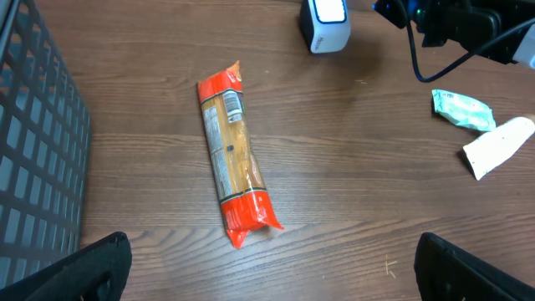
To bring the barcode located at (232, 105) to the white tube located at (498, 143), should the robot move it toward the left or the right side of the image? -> right
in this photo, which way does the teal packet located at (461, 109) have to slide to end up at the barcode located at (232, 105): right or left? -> left
